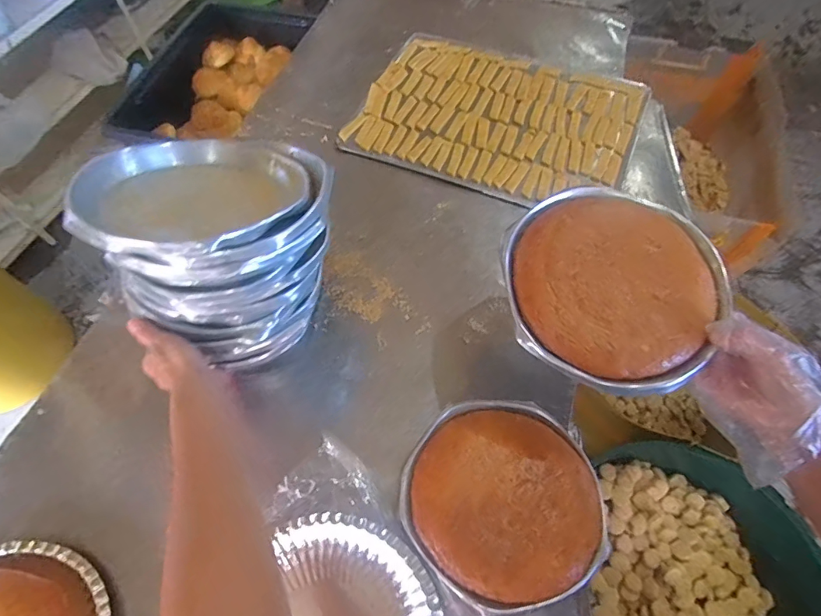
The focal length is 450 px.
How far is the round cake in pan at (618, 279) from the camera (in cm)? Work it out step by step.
Endpoints: (507, 291), (731, 291)
Real size ≈ 20.4 cm
Size in pixels = 731 - 507 = 224 px
Depth = focal length * real size / size in pixels = 450 * 20.4 / 224 = 41.0 cm
